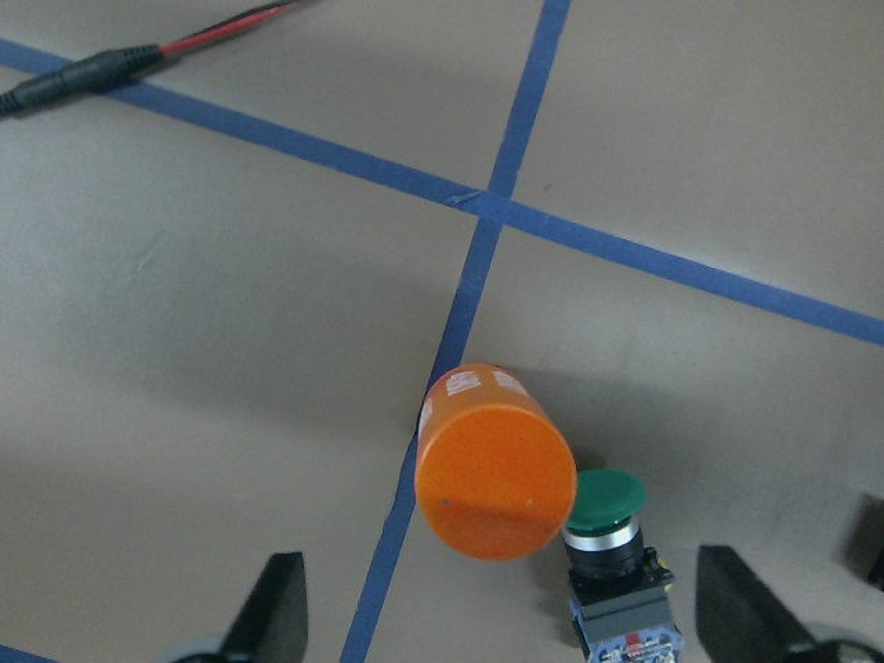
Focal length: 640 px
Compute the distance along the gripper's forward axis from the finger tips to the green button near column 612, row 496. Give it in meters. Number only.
0.075

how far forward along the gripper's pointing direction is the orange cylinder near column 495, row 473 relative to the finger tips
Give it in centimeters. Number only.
2.2

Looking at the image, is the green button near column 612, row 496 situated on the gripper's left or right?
right

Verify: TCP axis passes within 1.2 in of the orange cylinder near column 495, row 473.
yes

